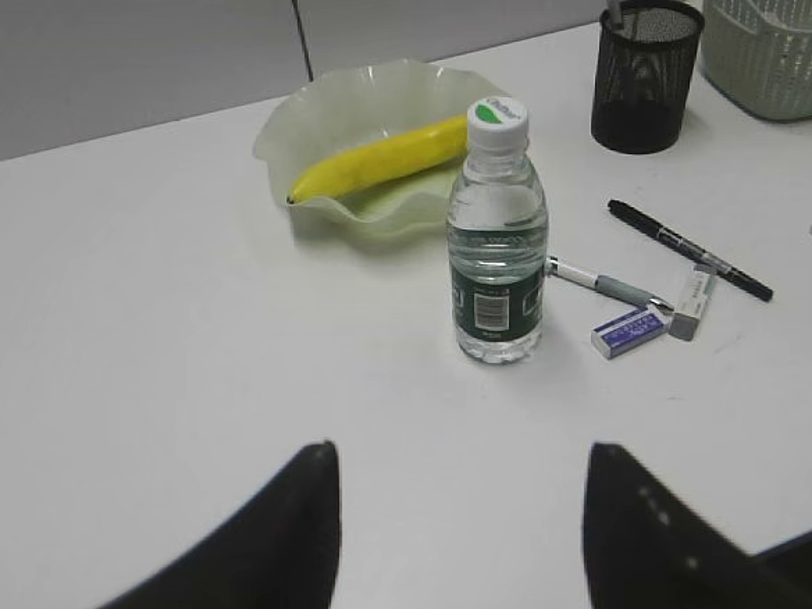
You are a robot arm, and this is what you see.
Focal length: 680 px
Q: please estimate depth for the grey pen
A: 0.481 metres
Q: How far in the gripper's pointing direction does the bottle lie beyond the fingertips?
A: 0.257 metres
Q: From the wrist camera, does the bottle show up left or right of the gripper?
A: right
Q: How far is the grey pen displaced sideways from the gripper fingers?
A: right by 0.105 metres
